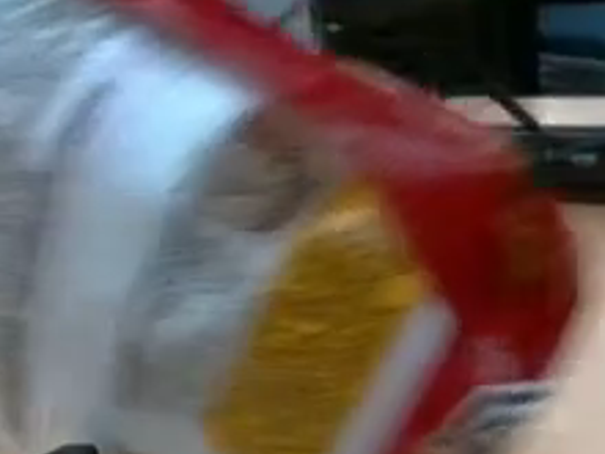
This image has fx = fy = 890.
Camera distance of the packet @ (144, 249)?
The camera is 3.4 inches from the packet @ (144, 249).
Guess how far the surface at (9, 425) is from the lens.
Approximately 4.4 inches.
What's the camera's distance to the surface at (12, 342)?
The camera is 4.0 inches from the surface at (12, 342).
